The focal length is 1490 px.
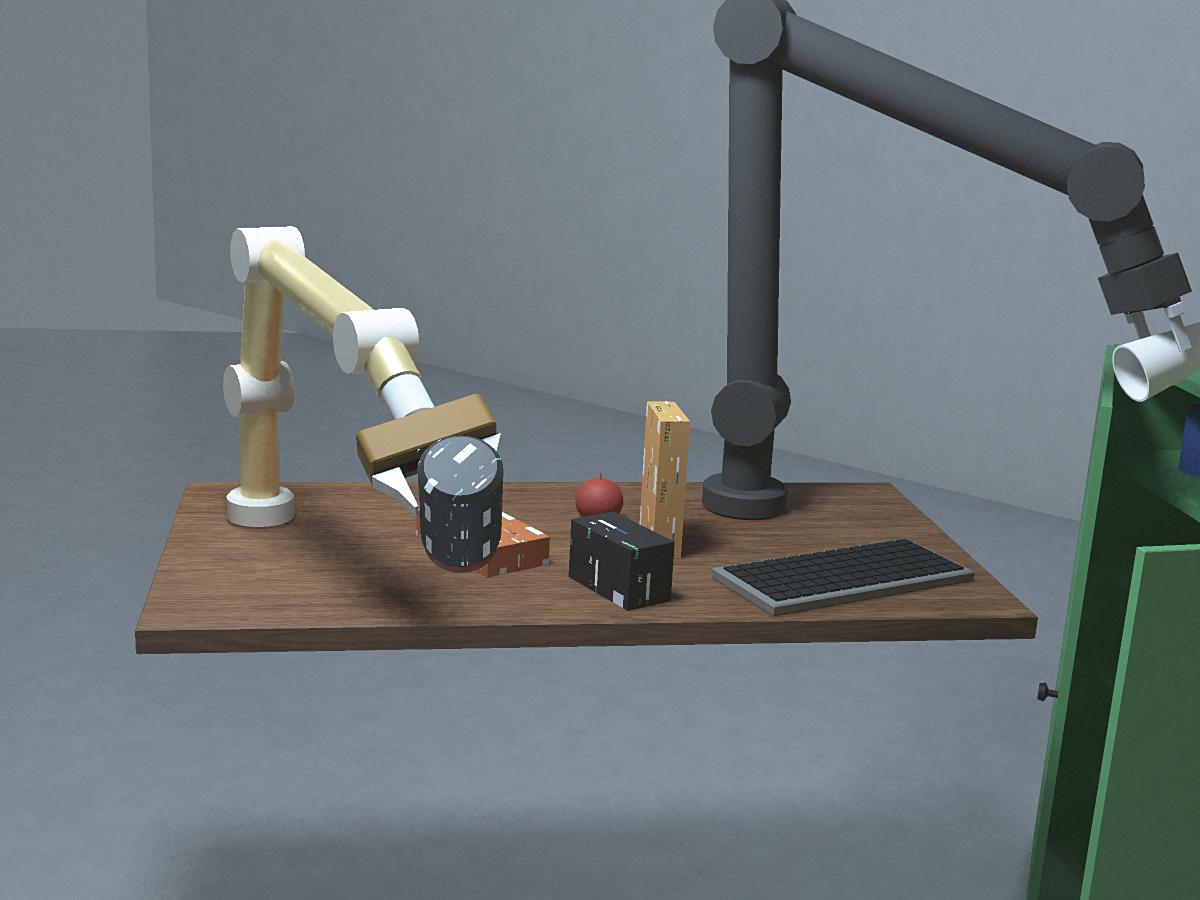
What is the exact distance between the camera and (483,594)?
172.4 cm

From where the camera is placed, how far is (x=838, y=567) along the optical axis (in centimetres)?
182.1

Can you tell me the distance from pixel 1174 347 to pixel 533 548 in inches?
32.09

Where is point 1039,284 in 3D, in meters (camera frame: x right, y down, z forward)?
(1.268, -0.477, 4.309)

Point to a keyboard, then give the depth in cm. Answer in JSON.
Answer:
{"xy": [840, 576], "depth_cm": 179.0}

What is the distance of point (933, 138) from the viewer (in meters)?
4.42

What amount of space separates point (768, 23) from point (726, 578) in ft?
2.26

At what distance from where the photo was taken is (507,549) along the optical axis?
178.2cm

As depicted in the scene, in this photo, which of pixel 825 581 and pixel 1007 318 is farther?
pixel 1007 318

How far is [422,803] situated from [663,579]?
3.660 ft

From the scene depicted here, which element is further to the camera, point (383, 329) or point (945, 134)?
point (945, 134)

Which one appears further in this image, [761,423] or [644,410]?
[644,410]

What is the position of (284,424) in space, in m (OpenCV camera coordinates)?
(-1.043, -0.084, 4.938)

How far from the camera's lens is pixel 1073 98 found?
414.7 centimetres

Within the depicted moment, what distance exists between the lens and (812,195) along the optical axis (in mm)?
4697

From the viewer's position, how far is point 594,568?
5.711 ft

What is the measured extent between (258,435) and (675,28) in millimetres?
3366

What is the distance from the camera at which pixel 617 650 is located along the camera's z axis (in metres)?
3.32

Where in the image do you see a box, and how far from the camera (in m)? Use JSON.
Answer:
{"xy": [621, 560], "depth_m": 1.694}
